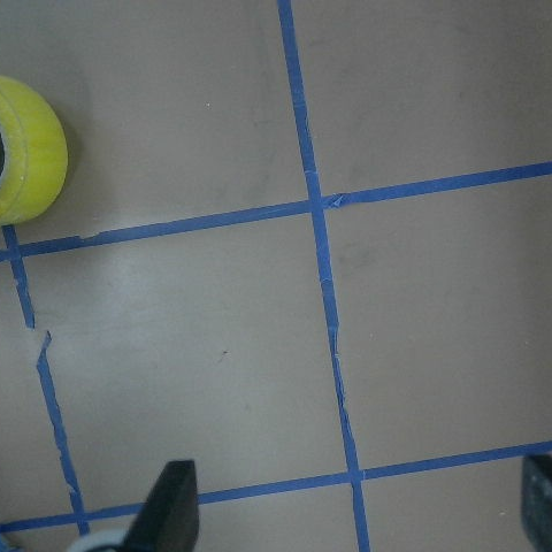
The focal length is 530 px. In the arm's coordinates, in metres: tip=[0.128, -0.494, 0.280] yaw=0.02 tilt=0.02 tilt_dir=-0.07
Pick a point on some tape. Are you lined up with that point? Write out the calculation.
Tape: at (6, 143)
Spot straight below the gripper: (325, 307)
Offset right in the picture: about -0.219 m
Offset up in the picture: about 0.130 m
Picture right, in the arm's axes = (cos(yaw), sin(yaw)) = (cos(0.02), sin(0.02)) = (1.000, 0.020)
Picture up, in the arm's axes = (-sin(yaw), cos(yaw)) = (-0.020, 1.000)
Move = offset right * picture right + offset up * picture up = -0.219 * (1.000, 0.020) + 0.130 * (-0.020, 1.000) = (-0.222, 0.126) m
Target = tip + move = (0.128, -0.494) + (-0.222, 0.126) = (-0.094, -0.368) m
Distance to move = sqrt((-0.222)^2 + 0.126^2) = 0.255 m
Lined up (within 0.02 m)? 0.255 >= 0.02, so no
